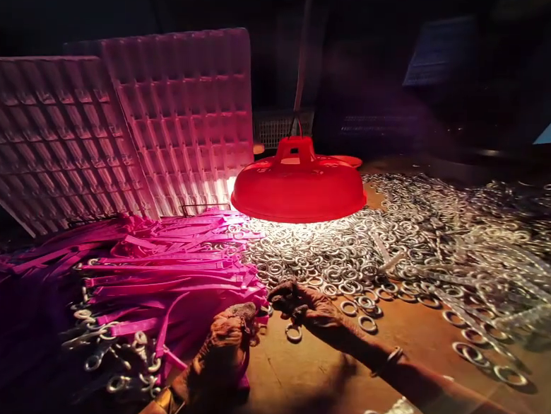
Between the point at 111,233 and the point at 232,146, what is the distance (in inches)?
18.16

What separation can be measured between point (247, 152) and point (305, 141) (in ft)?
0.664

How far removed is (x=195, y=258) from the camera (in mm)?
449

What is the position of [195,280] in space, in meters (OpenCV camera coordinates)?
(-0.147, 0.182, 0.384)

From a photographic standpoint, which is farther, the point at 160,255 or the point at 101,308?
the point at 160,255

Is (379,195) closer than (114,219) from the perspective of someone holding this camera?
No

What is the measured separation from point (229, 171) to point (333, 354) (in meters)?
0.532

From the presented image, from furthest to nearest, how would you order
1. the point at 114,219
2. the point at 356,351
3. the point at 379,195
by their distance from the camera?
the point at 379,195, the point at 114,219, the point at 356,351

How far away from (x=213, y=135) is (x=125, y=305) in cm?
50.2

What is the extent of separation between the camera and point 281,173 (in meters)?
0.401

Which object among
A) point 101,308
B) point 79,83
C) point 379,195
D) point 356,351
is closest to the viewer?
point 356,351

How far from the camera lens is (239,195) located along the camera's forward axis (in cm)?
43.2

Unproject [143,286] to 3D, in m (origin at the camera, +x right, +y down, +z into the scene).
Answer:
(-0.236, 0.192, 0.357)

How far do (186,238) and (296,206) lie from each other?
1.095ft

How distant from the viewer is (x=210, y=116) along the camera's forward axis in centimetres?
49.0

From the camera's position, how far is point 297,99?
0.373m

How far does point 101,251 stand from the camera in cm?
51.8

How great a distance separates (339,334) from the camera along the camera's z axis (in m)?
0.284

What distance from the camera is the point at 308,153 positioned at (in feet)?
1.367

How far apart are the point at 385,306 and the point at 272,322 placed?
0.216 meters

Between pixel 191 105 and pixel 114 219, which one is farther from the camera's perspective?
pixel 114 219

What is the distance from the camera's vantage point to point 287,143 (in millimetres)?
412

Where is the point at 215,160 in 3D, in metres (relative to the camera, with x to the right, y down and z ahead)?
(-0.156, -0.163, 0.556)
